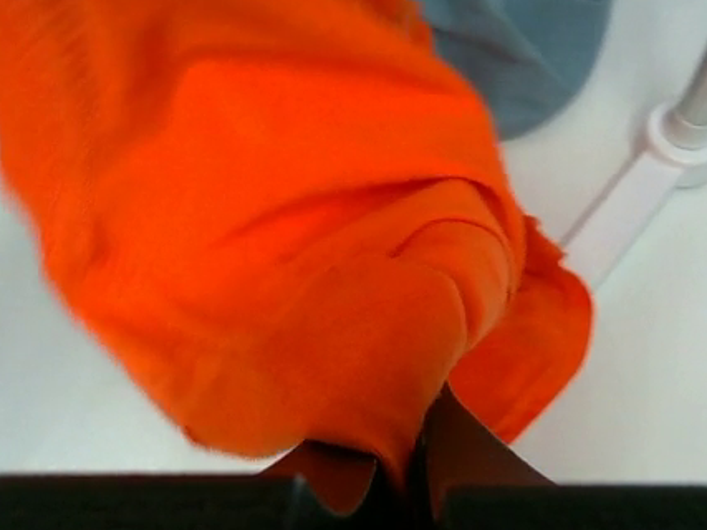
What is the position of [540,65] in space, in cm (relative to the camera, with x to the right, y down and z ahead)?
(12.9, -13.7, 43.8)

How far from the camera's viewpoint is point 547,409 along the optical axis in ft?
1.23

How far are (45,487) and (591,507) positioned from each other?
0.03 metres

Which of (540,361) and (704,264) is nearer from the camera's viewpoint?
(540,361)

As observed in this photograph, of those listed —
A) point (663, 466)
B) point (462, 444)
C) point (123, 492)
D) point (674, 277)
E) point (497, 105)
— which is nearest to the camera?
point (123, 492)

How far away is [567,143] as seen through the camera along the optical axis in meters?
0.45

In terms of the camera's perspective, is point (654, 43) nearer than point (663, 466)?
No

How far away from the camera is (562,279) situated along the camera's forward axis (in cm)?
37.3

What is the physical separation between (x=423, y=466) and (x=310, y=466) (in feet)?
0.05

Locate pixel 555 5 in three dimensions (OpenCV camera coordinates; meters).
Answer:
(0.147, -0.189, 0.464)

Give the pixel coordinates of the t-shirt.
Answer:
[262, 199]

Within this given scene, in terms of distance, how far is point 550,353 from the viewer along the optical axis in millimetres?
361

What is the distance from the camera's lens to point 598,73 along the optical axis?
1.532 feet

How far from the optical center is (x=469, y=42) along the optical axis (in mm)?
453

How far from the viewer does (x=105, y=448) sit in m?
0.40

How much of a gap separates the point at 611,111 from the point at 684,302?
0.491 feet

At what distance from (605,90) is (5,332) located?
17.51 inches

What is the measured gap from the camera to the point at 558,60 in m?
0.45
